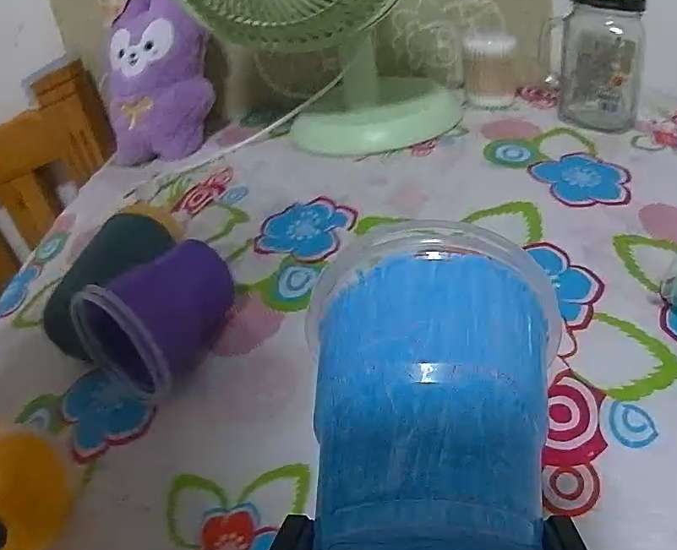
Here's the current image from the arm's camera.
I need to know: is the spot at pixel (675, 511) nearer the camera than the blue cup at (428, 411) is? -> no
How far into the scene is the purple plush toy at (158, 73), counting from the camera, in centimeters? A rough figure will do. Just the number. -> 52
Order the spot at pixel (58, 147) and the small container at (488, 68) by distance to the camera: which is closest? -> small container at (488, 68)
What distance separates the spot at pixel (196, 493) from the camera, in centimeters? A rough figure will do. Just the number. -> 24
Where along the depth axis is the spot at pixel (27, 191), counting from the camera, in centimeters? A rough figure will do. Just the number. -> 70
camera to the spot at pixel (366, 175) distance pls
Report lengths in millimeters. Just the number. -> 441
